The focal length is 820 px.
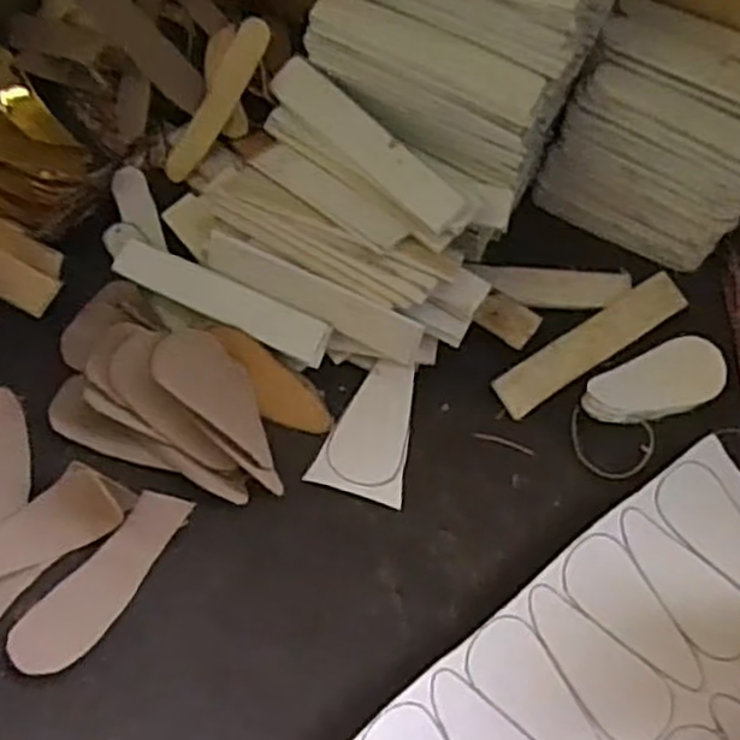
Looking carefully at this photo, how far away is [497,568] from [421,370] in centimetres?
9.6

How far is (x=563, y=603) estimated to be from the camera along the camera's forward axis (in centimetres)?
33.6

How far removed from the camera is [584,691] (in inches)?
12.82

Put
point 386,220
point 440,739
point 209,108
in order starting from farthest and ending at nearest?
point 209,108 > point 386,220 > point 440,739

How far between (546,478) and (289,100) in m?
0.209

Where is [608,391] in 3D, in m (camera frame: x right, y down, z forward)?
(0.107, 0.010, 0.372)

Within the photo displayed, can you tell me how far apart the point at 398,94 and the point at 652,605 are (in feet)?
0.814

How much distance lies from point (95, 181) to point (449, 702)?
0.291m

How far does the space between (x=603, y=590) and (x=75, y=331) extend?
25.8cm

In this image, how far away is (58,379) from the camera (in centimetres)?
36.7

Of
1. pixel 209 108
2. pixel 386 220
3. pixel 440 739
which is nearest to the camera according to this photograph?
pixel 440 739

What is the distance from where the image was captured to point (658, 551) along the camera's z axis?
0.351 m

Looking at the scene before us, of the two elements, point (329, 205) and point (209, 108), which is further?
point (209, 108)

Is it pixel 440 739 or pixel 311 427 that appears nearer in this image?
pixel 440 739

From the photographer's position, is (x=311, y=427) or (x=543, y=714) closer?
(x=543, y=714)

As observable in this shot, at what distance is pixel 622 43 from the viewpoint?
0.362m

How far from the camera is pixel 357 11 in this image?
0.362m

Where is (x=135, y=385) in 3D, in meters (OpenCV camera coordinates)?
(-0.102, 0.007, 0.356)

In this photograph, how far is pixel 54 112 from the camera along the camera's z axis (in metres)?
0.441

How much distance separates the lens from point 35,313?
0.373 meters

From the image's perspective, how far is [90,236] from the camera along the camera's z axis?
388 millimetres

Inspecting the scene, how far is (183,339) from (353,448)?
0.089m

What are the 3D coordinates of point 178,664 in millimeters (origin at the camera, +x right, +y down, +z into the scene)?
(-76, 117, 321)
